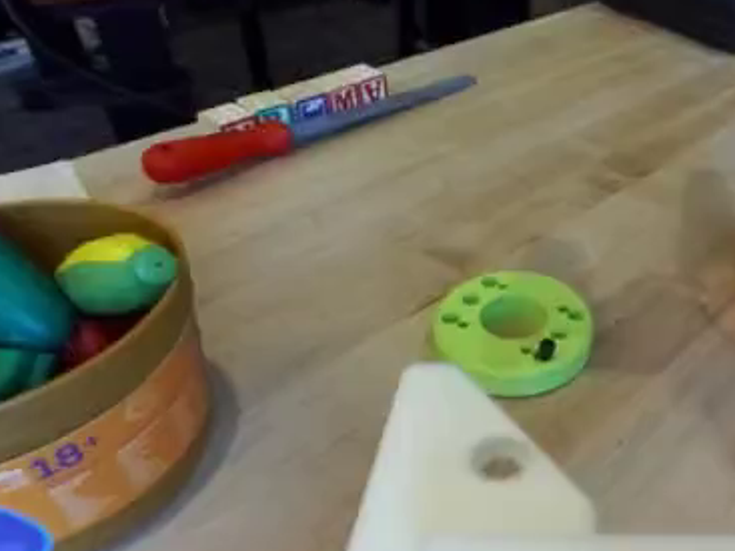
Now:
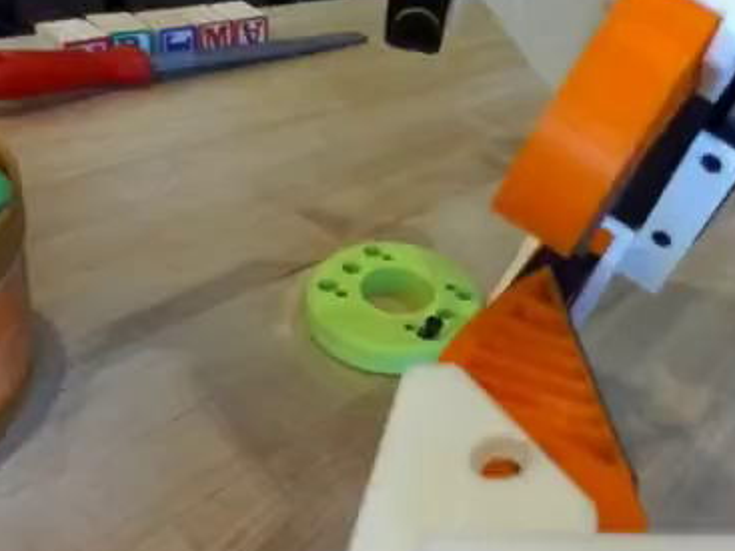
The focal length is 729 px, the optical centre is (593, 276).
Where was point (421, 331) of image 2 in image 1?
[537, 353]
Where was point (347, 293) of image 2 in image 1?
[468, 324]
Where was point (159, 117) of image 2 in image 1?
[301, 180]
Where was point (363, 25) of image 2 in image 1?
[471, 67]
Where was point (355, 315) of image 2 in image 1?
[476, 343]
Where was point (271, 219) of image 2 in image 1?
[400, 261]
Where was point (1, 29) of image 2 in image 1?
[176, 116]
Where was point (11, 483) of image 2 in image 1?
[202, 513]
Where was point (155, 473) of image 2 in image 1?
[315, 499]
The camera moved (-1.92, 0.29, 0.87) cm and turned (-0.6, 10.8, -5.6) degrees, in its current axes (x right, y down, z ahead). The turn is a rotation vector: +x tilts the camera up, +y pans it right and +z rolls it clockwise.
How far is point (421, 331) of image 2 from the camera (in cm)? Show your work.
Match in image 1: (537, 353)
Lens distortion: small
Without the rotation = (537, 353) rotated by (0.6, -10.8, 5.6) degrees = (388, 335)
Disparity in x = 388 − 421 = -33 px
Pixels from centre = 388 − 593 = -205 px
Depth = (focal length × move right − pixels from centre × move ahead) / disparity = (729 × (-1.92) − (-205) × 0.87) / (-33) = (-1399.68 − (-178.35)) / (-33) = -1221.33 / (-33) = 37.0 cm
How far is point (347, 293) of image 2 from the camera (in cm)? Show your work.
Match in image 1: (468, 324)
Lens distortion: small
Without the rotation = (468, 324) rotated by (0.6, -10.8, 5.6) degrees = (316, 299)
Disparity in x = 316 − 347 = -31 px
Pixels from centre = 316 − 593 = -277 px
Depth = (focal length × move right − pixels from centre × move ahead) / disparity = (729 × (-1.92) − (-277) × 0.87) / (-31) = (-1399.68 − (-240.99)) / (-31) = -1158.69 / (-31) = 37.4 cm
